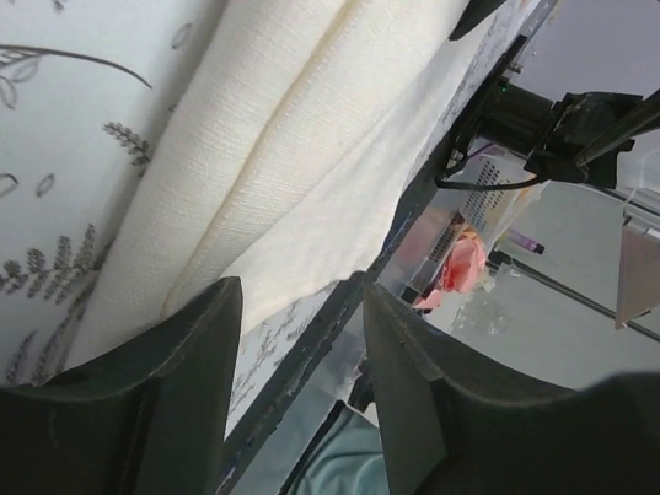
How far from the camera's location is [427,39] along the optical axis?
0.636 feet

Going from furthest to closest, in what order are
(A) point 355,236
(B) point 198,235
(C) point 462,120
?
1. (C) point 462,120
2. (A) point 355,236
3. (B) point 198,235

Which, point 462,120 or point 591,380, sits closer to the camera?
point 462,120

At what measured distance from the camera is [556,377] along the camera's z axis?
2.792 meters

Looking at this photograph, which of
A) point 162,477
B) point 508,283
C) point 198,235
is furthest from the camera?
point 508,283

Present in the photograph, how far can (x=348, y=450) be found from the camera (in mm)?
1059

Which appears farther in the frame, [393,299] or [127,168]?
[393,299]

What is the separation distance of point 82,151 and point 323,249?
0.533ft

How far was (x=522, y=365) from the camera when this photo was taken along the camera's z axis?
9.249 feet

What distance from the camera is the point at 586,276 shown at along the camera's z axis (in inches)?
119.70

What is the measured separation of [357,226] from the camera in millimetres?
272

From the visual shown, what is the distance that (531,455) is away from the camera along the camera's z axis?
46 millimetres

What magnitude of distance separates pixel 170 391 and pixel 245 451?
0.302 metres

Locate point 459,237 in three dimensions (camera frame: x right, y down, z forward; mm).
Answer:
(312, -24, 1188)

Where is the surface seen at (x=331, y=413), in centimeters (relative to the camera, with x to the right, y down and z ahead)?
(0.2, 36.7, 107.8)

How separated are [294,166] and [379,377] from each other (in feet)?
0.219

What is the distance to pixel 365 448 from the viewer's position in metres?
1.075

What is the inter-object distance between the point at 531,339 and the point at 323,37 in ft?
10.064

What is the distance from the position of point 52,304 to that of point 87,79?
1.84 inches

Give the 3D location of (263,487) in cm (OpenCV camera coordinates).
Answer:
(-7.6, 27.2, 54.9)

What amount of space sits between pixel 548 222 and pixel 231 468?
3255 millimetres

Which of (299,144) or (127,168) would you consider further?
(299,144)

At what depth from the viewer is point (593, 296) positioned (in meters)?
2.988
